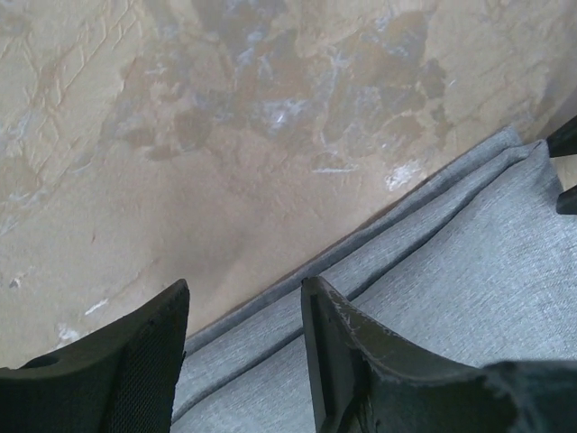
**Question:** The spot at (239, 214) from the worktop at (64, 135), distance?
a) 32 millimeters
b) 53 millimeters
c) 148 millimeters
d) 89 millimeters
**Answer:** d

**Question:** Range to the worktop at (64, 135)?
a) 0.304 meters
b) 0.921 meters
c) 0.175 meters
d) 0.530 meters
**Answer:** c

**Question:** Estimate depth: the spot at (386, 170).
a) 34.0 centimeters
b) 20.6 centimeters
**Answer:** b

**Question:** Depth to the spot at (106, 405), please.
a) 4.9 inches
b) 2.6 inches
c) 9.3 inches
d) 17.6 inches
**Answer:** b

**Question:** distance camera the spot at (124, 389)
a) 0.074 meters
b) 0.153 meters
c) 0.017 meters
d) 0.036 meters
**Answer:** a

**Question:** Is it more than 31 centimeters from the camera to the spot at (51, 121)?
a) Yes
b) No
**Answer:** b

